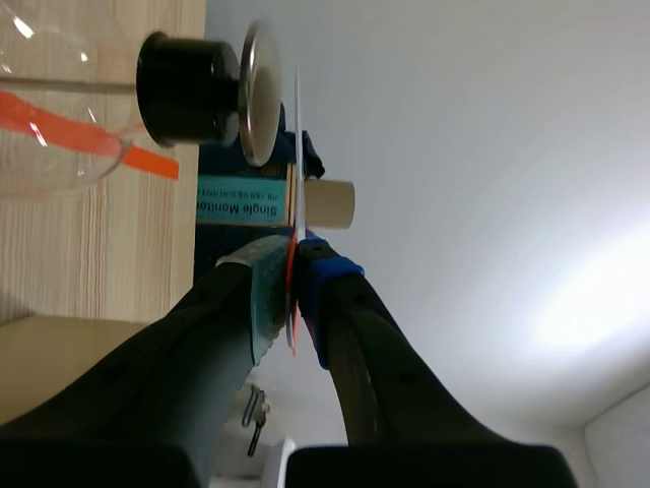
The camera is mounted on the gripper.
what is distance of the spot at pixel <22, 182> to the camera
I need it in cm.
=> 23 cm
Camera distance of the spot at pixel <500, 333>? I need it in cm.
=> 168 cm
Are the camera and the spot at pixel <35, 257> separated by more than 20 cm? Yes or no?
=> yes
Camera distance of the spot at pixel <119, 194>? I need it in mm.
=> 331 mm
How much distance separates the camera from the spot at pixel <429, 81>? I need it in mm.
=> 951 mm
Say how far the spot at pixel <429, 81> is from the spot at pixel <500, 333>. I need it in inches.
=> 46 in
